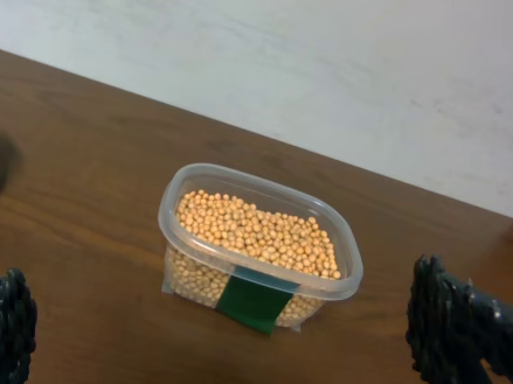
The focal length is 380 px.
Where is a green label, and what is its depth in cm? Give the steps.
Location: (252, 302)
Edge pixels: (228, 283), (282, 310)
Span in the image = sqrt((282 - 228)^2 + (310 - 283)^2) = 60 px
Real span: about 4.7 cm
Depth = focal length * real span / span in the image = 380 * 4.7 / 60 = 29.8 cm
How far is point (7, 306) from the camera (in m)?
0.08
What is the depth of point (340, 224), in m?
0.33
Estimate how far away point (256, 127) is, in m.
0.63
